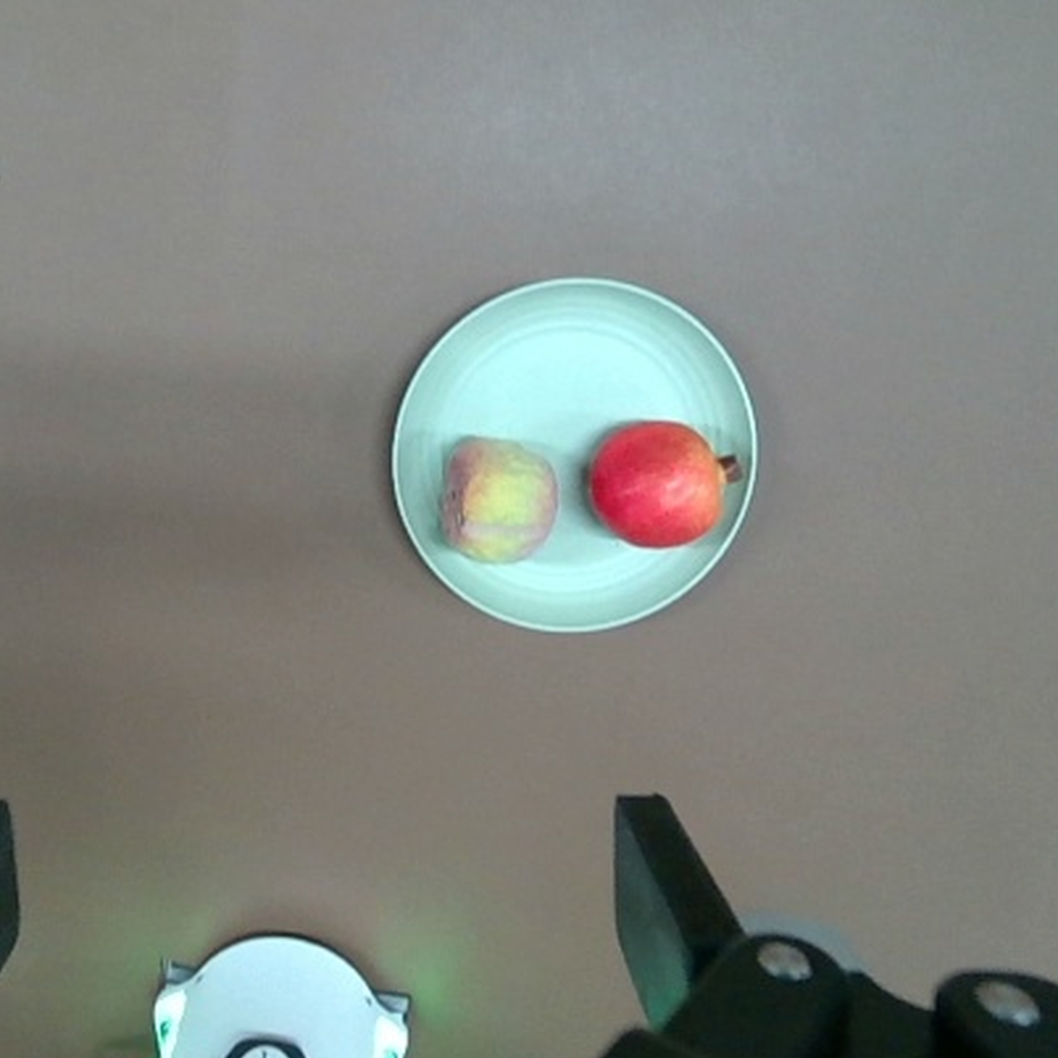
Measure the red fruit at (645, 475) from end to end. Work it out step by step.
Physical size: about 7.7 cm
Opposite edges: (601, 446), (715, 522)
Size in the image = sqrt((715 - 601)^2 + (522 - 446)^2) = 137 px
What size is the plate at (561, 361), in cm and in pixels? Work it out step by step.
Physical size: about 22.4 cm
Opposite edges: (393, 455), (756, 455)
Size in the image = 756 - 393 = 363 px
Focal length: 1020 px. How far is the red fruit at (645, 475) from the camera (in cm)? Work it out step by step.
Distance = focal length * physical size / size in the image = 1020 * 7.7 / 137 = 57.3 cm
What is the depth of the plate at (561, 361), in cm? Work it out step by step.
Distance = focal length * physical size / size in the image = 1020 * 22.4 / 363 = 62.9 cm
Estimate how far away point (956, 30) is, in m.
0.587
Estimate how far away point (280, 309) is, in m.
0.642
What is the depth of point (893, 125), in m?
0.600
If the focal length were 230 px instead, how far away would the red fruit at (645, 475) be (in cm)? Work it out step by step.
Distance = focal length * physical size / size in the image = 230 * 7.7 / 137 = 12.9 cm
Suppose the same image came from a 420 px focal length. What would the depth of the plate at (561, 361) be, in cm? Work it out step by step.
Distance = focal length * physical size / size in the image = 420 * 22.4 / 363 = 25.9 cm
